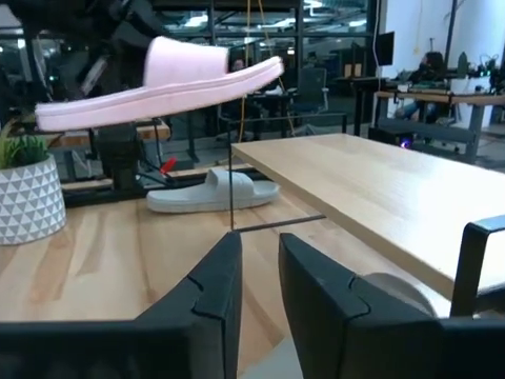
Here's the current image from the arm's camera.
Relative to the hand, does the carried pink slide at (163, 84) fall on the left or right?
=> left
From the hand camera, give the carried pink slide at (163, 84)'s vertical offset from the gripper centerline.
=> 3.3 cm up
The gripper tips — how far from the shelf plank at (396, 199)?
=> 19.8 cm
Compute the depth of the carried pink slide at (163, 84) in camera coordinates.
=> 31.1 cm
